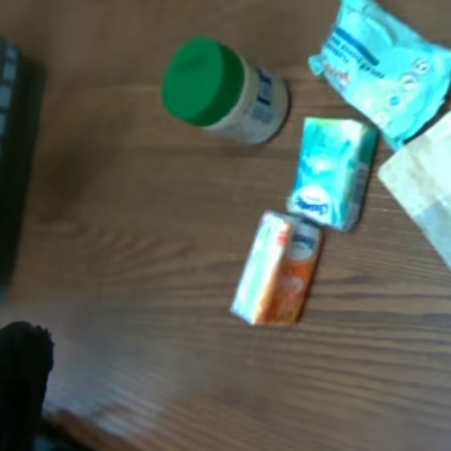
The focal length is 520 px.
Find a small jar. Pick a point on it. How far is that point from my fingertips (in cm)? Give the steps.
Where the fingertips would meet: pixel (298, 351), depth ~ 9.5 cm
Small jar: pixel (224, 93), depth ~ 37.6 cm
Ahead = object depth - fingertip depth = 37.6 - 9.5 = 28.1 cm
Right of the fingertips ~ -5.4 cm
Down from the fingertips ~ -8.3 cm
Distance = sqrt(ahead**2 + right**2 + down**2) = sqrt(28.1**2 + (-5.4)**2 + (-8.3)**2) = 29.8 cm
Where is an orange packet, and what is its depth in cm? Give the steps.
Pixel: (277, 275)
Opposite edges: (261, 324), (296, 217)
Size in pixels = sqrt((296 - 261)**2 + (324 - 217)**2) = 113 px
Physical size ~ 7.6 cm
Distance = focal length * physical size / size in pixels = 520 * 7.6 / 113 = 35.0 cm
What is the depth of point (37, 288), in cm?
59.7
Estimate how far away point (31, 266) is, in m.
0.617
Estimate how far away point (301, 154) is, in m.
0.385
